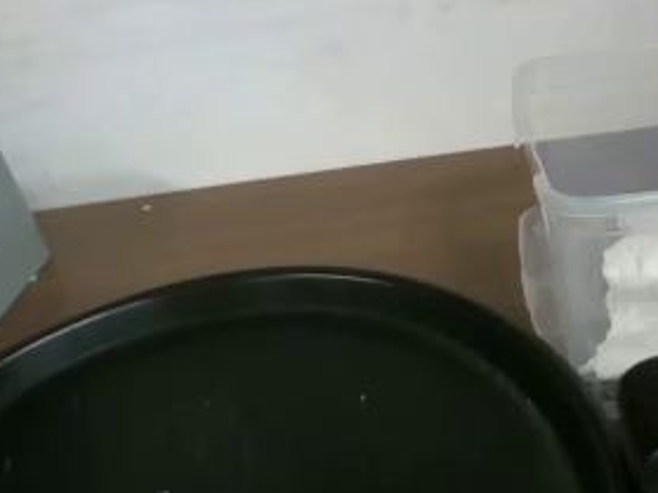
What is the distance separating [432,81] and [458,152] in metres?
0.063

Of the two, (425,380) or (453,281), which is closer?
(425,380)

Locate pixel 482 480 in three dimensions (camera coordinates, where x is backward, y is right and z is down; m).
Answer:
(-0.313, 0.063, 0.096)

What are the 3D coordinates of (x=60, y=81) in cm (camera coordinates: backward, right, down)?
(-62.4, -21.8, -13.4)

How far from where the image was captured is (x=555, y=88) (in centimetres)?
57.3

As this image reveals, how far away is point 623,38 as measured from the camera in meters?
0.561

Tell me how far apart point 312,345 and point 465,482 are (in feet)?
0.427

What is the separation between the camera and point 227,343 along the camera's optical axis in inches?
17.27

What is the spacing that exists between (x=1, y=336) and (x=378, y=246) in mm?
257

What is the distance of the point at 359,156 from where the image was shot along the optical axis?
0.631 meters

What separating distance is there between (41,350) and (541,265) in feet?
0.959

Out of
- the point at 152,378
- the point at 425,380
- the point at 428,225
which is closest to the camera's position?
the point at 425,380

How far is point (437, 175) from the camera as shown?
59.1 cm

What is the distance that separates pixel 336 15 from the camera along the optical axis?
57.7 centimetres

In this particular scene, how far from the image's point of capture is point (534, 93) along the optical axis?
0.573 m

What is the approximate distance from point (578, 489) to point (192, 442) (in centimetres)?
17.9

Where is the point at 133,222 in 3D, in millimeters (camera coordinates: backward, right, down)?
(-623, -158, -19)

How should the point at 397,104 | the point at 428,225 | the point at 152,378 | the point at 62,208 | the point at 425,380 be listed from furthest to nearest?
the point at 62,208 → the point at 397,104 → the point at 428,225 → the point at 152,378 → the point at 425,380

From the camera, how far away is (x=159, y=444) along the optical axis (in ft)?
1.225

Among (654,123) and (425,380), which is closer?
(425,380)

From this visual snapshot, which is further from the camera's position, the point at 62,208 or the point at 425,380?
the point at 62,208

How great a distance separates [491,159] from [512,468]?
32.7cm

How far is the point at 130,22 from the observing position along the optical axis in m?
0.594
